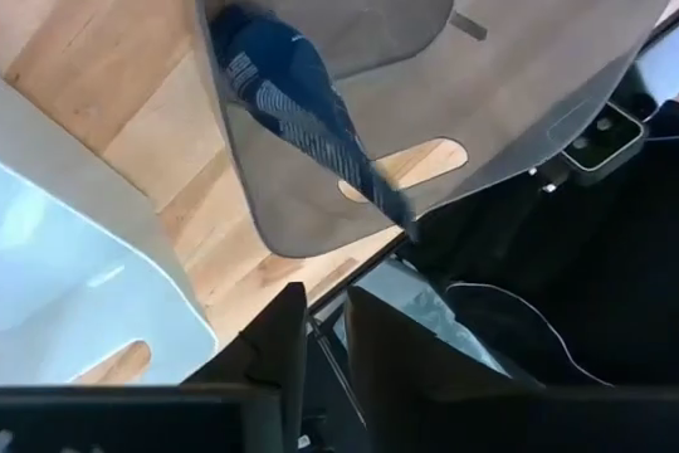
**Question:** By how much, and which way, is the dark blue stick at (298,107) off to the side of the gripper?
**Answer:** 0.7 centimeters left

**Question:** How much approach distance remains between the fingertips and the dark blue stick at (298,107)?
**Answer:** Approximately 2.3 centimeters

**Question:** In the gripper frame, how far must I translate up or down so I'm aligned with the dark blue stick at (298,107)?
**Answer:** 4.9 centimeters up

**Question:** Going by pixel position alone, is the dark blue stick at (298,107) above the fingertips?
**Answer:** Yes

